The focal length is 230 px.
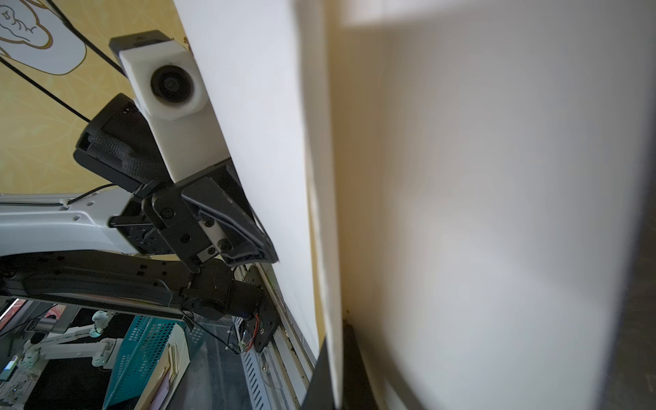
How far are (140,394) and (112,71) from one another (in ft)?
2.824

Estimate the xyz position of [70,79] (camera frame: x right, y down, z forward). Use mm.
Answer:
(-538, -241, 466)

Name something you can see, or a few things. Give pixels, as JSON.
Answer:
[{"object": "letter paper", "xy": [479, 213]}]

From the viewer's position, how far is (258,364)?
0.408 m

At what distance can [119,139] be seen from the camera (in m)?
0.191

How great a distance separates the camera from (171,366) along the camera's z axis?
64.1 cm

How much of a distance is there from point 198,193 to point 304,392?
0.308 metres

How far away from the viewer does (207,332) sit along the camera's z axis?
60.1cm

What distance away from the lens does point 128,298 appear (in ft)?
1.218

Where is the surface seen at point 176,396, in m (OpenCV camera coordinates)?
(-0.397, 0.442, 0.574)

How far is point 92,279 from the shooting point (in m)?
0.336

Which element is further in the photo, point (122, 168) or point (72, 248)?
point (72, 248)

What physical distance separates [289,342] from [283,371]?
0.128 ft

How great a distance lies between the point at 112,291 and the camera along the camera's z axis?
353 millimetres

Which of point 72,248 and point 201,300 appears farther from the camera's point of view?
point 201,300

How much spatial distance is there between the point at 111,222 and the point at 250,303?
0.918 ft

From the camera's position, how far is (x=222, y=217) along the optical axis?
0.498 feet

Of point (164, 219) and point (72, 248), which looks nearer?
point (164, 219)
